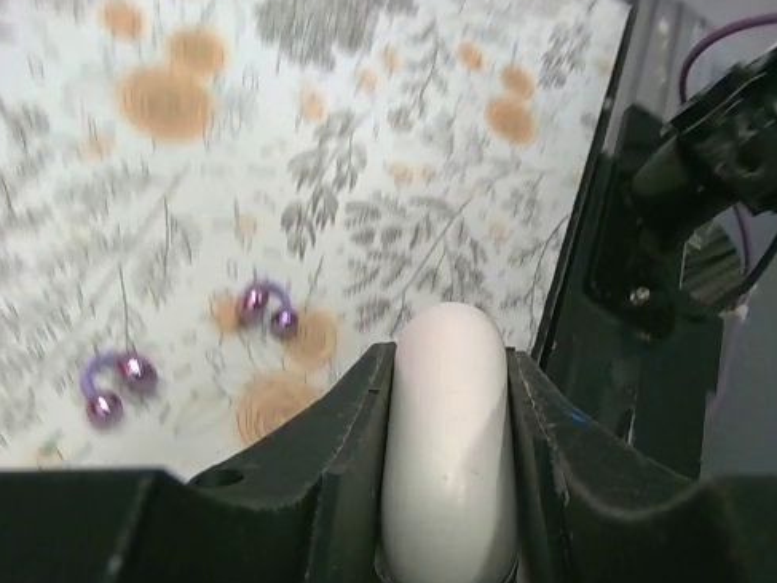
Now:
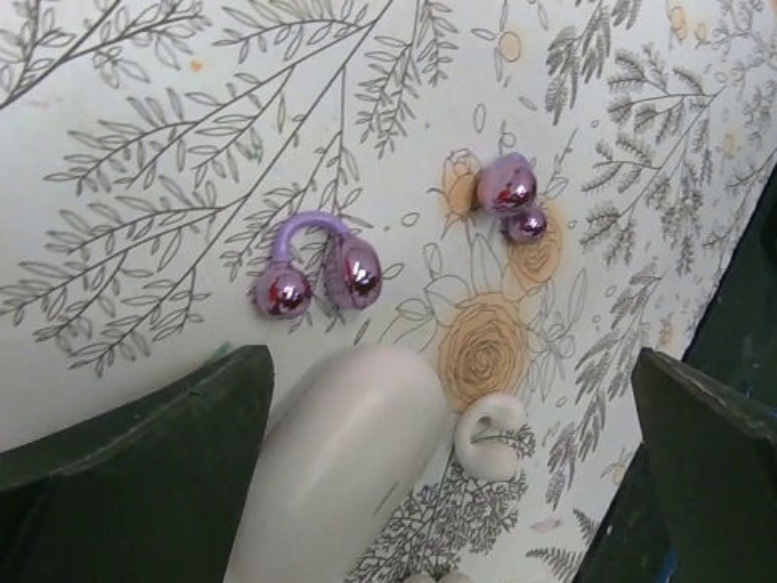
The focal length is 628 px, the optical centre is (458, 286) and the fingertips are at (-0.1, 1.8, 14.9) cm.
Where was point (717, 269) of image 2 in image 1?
[529, 320]
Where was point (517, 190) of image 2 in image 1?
[252, 299]
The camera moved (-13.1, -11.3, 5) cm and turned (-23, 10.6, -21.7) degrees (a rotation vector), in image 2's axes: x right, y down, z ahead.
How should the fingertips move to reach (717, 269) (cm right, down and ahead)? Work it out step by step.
In image 1: (529, 320)
Lens distortion: small
Without the rotation = (529, 320) rotated by (23, -10.6, 21.7) degrees = (446, 68)
Disparity in x = 446 − 717 = -271 px
Pixels from centre = 446 − 458 = -12 px
Depth = (focal length × move right − pixels from centre × move ahead) ÷ disparity = (628 × (-13.1) − (-12) × 5) ÷ (-271) = (-8226.8 − (-60)) ÷ (-271) = -8166.8 ÷ (-271) = 30.1 cm
Right of the camera = (x − centre x) × depth ÷ focal length = (717 − 458) × 30.1 ÷ 628 = 12.4 cm
Down from the camera = (y − centre y) × depth ÷ focal length = (269 − 286) × 30.1 ÷ 628 = -0.8 cm
Offset = (right, down, depth) − fingertips = (12.4, -0.8, 30.1) − (-0.1, 1.8, 14.9) = (12.5, -2.6, 15.2) cm
Between the fingers? no
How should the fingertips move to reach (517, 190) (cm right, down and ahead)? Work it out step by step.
In image 1: (252, 299)
Lens distortion: small
Without the rotation = (252, 299) rotated by (23, -10.6, 21.7) degrees = (149, -93)
Disparity in x = 149 − 517 = -368 px
Pixels from centre = 149 − 458 = -309 px
Depth = (focal length × move right − pixels from centre × move ahead) ÷ disparity = (628 × (-13.1) − (-309) × 5) ÷ (-368) = (-8226.8 − (-1545)) ÷ (-368) = -6681.8 ÷ (-368) = 18.2 cm
Right of the camera = (x − centre x) × depth ÷ focal length = (517 − 458) × 18.2 ÷ 628 = 1.7 cm
Down from the camera = (y − centre y) × depth ÷ focal length = (190 − 286) × 18.2 ÷ 628 = -2.8 cm
Offset = (right, down, depth) − fingertips = (1.7, -2.8, 18.2) − (-0.1, 1.8, 14.9) = (1.8, -4.6, 3.3) cm
Between the fingers? no
